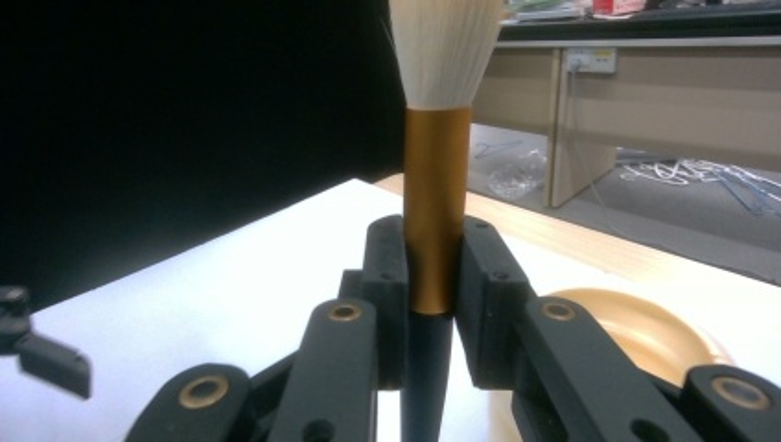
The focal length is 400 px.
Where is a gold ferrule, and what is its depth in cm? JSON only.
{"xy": [437, 127], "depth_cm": 8.5}
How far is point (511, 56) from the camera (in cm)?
170.4
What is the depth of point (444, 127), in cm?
8.5
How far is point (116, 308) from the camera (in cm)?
40.8
